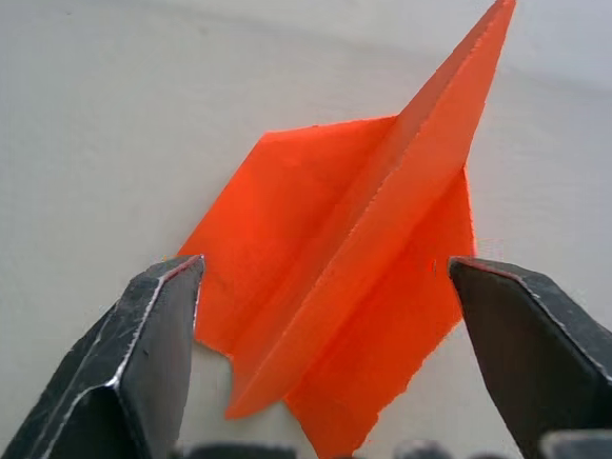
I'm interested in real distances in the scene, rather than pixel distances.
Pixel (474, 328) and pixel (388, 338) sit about 30 mm from each other.
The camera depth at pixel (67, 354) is 62 mm.
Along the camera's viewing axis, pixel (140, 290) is 74 mm out.
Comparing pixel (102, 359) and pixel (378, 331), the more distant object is pixel (378, 331).
